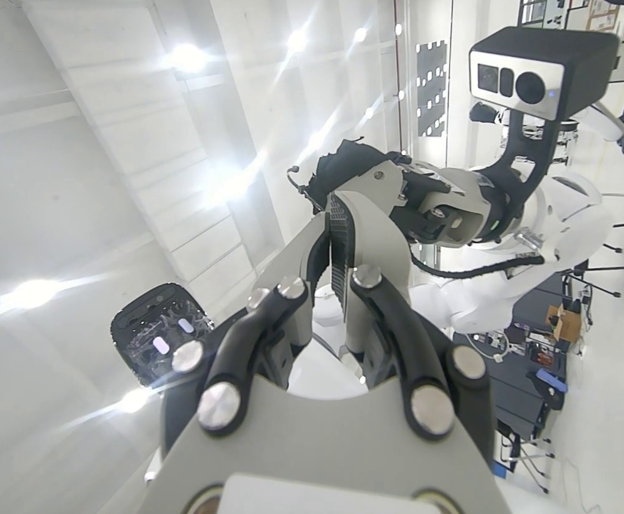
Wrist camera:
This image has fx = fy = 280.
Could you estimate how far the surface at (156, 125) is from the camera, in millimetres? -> Close to 2445 mm.
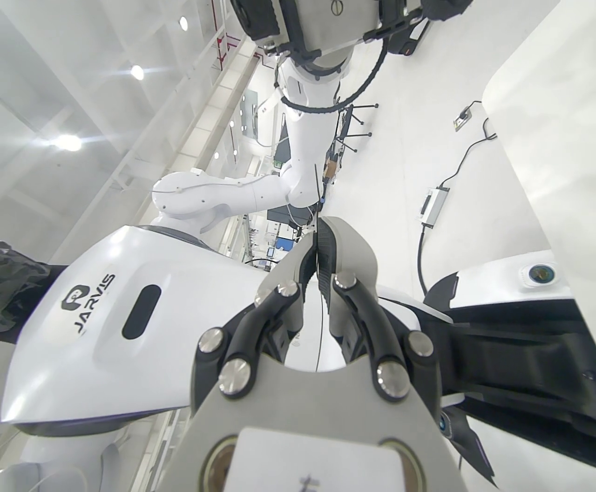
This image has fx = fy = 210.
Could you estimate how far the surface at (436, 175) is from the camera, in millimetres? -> Close to 1569 mm.
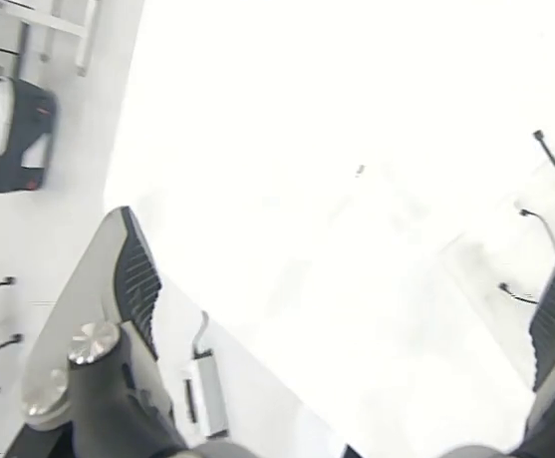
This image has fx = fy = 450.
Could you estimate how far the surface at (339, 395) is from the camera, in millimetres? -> Close to 380 mm.
